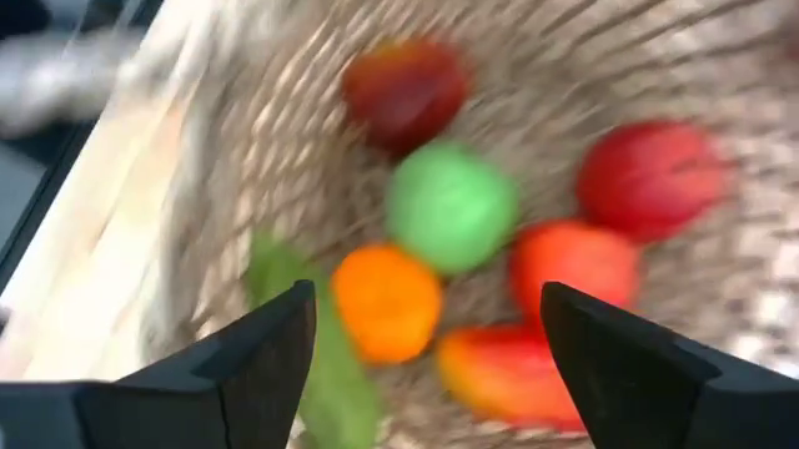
- To measure how far the red-yellow fruit at (501, 376) is from the gripper, holding the tape's zero end at the gripper, which way would the tape run as seen from the camera, left or right?
= right
- Is the strip of image to the left of the basket at (589, 64) narrower than the strip to its right?
= no
